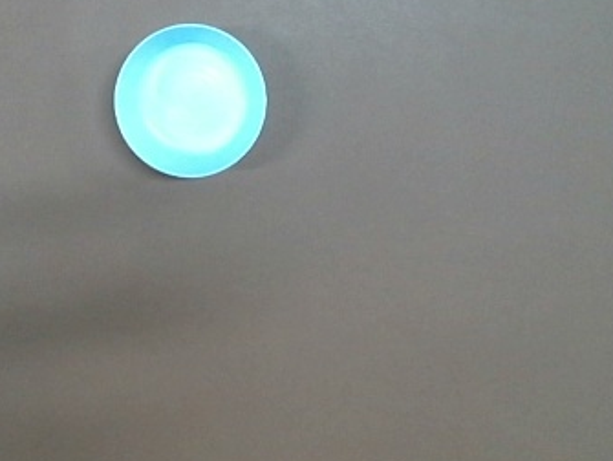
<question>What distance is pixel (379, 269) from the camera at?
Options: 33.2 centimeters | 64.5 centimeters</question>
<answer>64.5 centimeters</answer>
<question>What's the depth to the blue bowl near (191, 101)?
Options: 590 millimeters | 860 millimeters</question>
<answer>590 millimeters</answer>
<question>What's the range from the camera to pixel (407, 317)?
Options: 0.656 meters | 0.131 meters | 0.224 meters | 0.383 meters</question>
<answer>0.656 meters</answer>
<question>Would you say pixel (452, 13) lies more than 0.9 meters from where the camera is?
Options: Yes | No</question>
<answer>No</answer>
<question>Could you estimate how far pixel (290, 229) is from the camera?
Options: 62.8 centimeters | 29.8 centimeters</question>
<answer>62.8 centimeters</answer>
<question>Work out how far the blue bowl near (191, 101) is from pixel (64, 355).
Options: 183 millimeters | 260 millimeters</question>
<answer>260 millimeters</answer>
